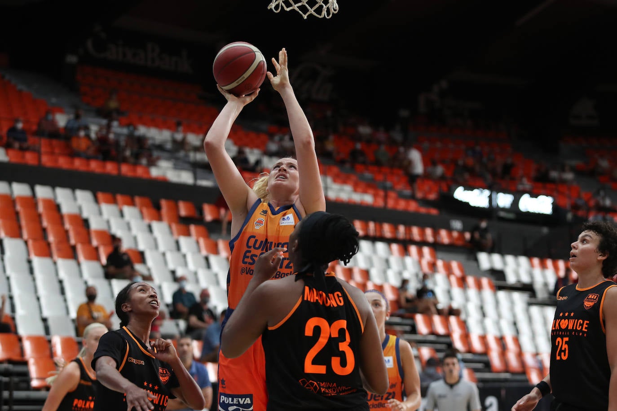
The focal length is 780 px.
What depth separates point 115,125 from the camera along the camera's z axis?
1733 centimetres

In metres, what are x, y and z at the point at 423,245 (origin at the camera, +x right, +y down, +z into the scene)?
(2.65, 0.93, 17.98)

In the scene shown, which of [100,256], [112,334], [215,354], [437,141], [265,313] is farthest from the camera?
[437,141]

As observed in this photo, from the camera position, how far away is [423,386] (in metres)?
10.5

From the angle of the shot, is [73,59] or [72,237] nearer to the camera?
[72,237]

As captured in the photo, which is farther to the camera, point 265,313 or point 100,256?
point 100,256

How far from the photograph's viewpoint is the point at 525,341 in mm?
15008

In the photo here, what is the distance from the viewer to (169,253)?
1328 cm

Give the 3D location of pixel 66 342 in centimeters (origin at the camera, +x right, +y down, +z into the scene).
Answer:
(-311, 176, 1001)

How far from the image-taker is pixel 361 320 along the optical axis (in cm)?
301

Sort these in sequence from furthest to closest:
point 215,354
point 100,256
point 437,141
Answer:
1. point 437,141
2. point 100,256
3. point 215,354

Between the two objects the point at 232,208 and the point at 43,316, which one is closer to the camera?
the point at 232,208

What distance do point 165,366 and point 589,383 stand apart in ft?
7.34

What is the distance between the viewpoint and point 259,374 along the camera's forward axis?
3762 millimetres

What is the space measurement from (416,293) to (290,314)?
12.3 m

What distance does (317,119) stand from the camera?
23.7 meters

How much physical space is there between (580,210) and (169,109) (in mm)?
11620

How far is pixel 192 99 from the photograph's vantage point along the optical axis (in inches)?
885

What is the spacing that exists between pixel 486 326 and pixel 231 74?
39.0ft

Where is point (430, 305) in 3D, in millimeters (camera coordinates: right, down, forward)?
(2230, 1829, 14195)

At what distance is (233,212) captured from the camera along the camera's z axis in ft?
13.4

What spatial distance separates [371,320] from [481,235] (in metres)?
15.7

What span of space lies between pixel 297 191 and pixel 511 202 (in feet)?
56.9
